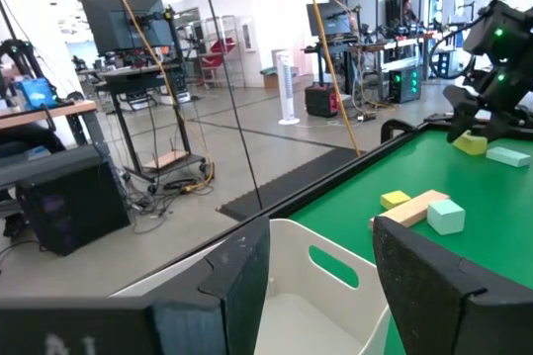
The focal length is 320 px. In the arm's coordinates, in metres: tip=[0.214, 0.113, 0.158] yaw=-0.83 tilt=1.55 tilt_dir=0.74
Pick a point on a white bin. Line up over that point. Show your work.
White bin: pixel (324, 316)
Going straight down, the gripper lands: below the image
Error right in the image ≈ -0.001 m
Error up in the image ≈ 0.125 m
Image right, in the arm's axes = (cos(yaw), sin(yaw)) = (cos(-0.83), sin(-0.83)) = (0.675, -0.738)
Image up, in the arm's axes = (-sin(yaw), cos(yaw)) = (0.738, 0.675)
Move = error right × image right + error up × image up = -0.001 × (0.675, -0.738) + 0.125 × (0.738, 0.675) = (0.092, 0.085) m
Target = tip + move = (0.214, 0.113) + (0.092, 0.085) = (0.306, 0.198) m
Length of the move = √(0.092² + 0.085²) = 0.125 m
Lined up before moving (within 0.02 m)? 0.125 ≥ 0.02, so no
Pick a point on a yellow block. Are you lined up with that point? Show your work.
Yellow block: pixel (395, 198)
Going straight down, the gripper lands: below the image
Error right in the image ≈ 0.114 m
Error up in the image ≈ 0.312 m
Image right, in the arm's axes = (cos(yaw), sin(yaw)) = (cos(-0.83), sin(-0.83)) = (0.675, -0.738)
Image up, in the arm's axes = (-sin(yaw), cos(yaw)) = (0.738, 0.675)
Move = error right × image right + error up × image up = 0.114 × (0.675, -0.738) + 0.312 × (0.738, 0.675) = (0.307, 0.126) m
Target = tip + move = (0.214, 0.113) + (0.307, 0.126) = (0.521, 0.239) m
Length of the move = √(0.307² + 0.126²) = 0.332 m
Lined up (within 0.02 m)? 0.332 ≥ 0.02, so no
